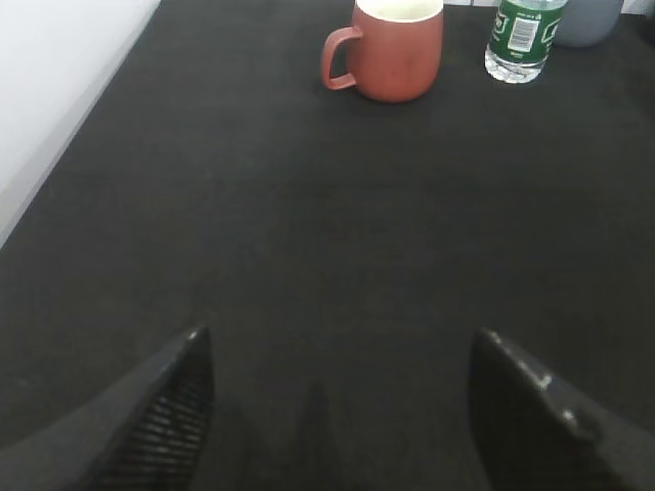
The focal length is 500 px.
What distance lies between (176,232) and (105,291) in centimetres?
6.3

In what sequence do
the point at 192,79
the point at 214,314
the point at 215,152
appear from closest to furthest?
the point at 214,314, the point at 215,152, the point at 192,79

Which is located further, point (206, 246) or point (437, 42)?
point (437, 42)

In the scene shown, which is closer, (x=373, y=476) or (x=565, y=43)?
(x=373, y=476)

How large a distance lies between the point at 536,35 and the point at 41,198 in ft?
1.458

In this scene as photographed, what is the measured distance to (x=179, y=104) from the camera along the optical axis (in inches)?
18.77

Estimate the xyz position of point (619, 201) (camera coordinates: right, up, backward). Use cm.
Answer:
(22.8, 2.1, -39.6)

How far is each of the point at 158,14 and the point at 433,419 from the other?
536mm

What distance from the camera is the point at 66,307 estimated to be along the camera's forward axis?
332 mm

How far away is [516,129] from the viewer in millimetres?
452

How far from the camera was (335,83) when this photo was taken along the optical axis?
47.7 cm

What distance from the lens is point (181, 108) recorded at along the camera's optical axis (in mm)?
472

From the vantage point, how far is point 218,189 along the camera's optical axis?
0.403m

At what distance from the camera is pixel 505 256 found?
362 millimetres

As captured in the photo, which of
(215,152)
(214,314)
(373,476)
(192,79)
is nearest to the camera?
(373,476)

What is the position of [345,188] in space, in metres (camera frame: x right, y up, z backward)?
(0.014, 0.032, -0.405)

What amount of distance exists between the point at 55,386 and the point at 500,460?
28.5cm

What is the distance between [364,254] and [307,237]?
4.4 cm

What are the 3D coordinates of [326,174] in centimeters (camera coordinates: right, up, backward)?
(-0.1, 4.5, -41.5)

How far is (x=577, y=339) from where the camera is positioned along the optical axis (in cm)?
32.0

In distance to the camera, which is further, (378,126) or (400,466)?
(378,126)

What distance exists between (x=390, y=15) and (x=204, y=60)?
0.196 meters

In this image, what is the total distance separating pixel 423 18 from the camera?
1.379ft
